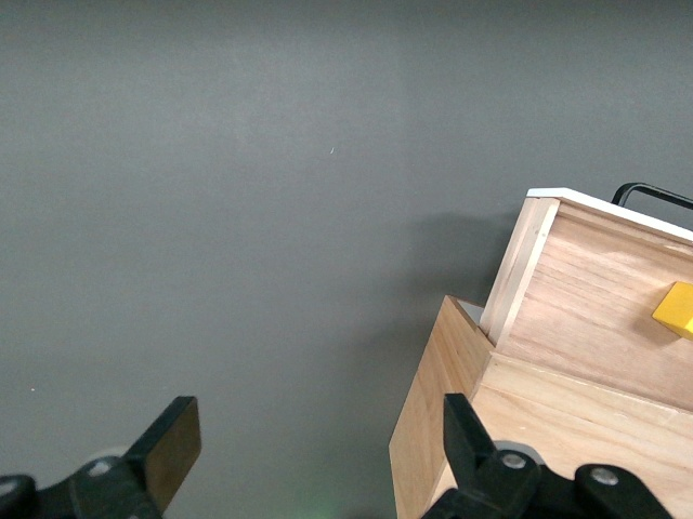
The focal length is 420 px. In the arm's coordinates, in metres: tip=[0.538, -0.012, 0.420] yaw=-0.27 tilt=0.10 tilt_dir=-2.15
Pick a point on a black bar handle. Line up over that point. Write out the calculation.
Black bar handle: at (655, 191)
Going straight down, the gripper lands at: (351, 253)
Offset right in the image ~ 0.316 m
Offset up in the image ~ 0.080 m
Image right, in the arm's axes = (cos(yaw), sin(yaw)) = (cos(-0.27), sin(-0.27)) = (0.964, -0.267)
Image up, in the arm's axes = (-sin(yaw), cos(yaw)) = (0.267, 0.964)
Move = offset right * image right + offset up * image up = 0.316 * (0.964, -0.267) + 0.080 * (0.267, 0.964) = (0.326, -0.007) m
New position = tip + move = (0.538, -0.012) + (0.326, -0.007) = (0.864, -0.019) m
Distance to move = sqrt(0.326**2 + (-0.007)**2) = 0.326 m
Lined up before the move (within 0.02 m)? 0.326 >= 0.02, so no
